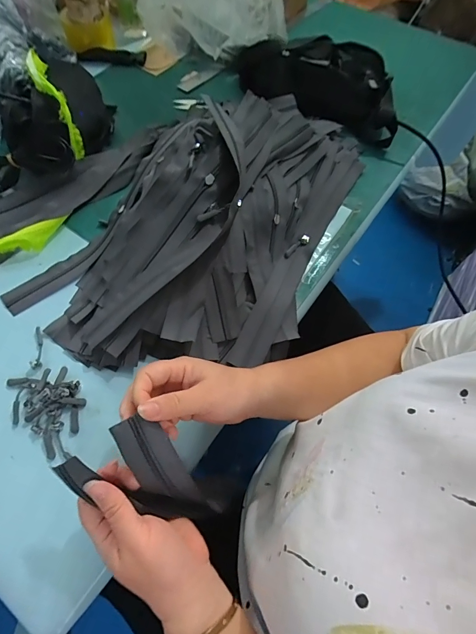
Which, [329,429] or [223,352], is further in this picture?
[223,352]

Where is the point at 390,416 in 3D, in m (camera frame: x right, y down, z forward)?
(0.108, 0.071, 0.251)

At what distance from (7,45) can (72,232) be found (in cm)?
33.1

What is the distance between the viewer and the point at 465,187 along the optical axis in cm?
134.2

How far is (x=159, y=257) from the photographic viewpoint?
0.399 meters

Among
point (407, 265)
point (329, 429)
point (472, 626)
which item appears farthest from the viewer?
point (407, 265)

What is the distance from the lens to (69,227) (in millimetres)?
500

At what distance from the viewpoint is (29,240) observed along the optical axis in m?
0.459

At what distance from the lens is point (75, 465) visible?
0.268 meters

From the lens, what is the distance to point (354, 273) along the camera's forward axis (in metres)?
1.374

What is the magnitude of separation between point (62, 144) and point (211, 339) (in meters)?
0.369

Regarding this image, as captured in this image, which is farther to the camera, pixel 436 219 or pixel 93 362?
pixel 436 219

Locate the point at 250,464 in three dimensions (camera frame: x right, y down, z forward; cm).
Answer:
(3.4, 42.8, 100.9)

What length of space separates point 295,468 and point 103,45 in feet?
2.743

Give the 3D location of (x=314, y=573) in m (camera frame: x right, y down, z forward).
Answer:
(0.046, 0.155, 0.211)

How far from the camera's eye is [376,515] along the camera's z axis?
21.7cm

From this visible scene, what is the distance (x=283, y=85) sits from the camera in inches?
24.90

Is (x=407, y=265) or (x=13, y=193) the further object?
(x=407, y=265)

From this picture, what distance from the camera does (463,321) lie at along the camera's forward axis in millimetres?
311

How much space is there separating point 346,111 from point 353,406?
57.2cm

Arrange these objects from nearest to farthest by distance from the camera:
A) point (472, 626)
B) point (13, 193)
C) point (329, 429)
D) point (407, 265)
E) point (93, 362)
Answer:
1. point (472, 626)
2. point (329, 429)
3. point (93, 362)
4. point (13, 193)
5. point (407, 265)

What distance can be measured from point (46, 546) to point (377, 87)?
0.810 meters

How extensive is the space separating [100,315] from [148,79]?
20.51 inches
